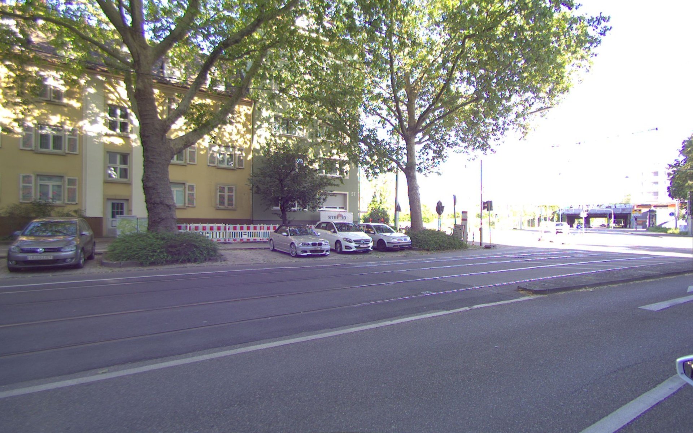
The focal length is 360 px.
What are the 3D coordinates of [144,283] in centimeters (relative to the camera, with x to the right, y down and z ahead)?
(-448, 135, 777)

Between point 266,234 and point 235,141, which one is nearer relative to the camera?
point 266,234

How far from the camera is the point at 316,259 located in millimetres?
13300

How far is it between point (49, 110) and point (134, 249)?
610 inches

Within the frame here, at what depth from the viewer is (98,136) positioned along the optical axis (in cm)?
2223

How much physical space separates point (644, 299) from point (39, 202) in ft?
90.1

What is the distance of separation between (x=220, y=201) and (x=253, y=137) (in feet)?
17.6

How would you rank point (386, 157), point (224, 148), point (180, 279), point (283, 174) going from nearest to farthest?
point (180, 279) < point (386, 157) < point (283, 174) < point (224, 148)

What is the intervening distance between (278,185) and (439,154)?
1135cm

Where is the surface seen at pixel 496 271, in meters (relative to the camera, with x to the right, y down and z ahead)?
(4.09, 1.41, 9.90)

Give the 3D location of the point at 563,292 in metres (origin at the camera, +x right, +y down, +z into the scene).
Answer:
(4.34, 1.43, 7.18)

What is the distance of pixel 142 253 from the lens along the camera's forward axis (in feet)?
39.9

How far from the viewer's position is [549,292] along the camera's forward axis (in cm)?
718

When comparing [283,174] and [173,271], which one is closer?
[173,271]

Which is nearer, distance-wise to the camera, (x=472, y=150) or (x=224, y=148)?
(x=224, y=148)

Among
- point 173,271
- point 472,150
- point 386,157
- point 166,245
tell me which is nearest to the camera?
point 173,271

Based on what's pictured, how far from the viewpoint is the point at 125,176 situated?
23254mm

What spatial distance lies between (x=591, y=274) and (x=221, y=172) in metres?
23.9

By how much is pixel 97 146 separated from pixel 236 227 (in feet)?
34.1

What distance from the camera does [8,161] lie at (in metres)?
20.1

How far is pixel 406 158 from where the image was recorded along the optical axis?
22.7 m

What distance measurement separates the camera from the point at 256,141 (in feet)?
90.2

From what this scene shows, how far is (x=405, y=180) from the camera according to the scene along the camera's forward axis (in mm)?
22533
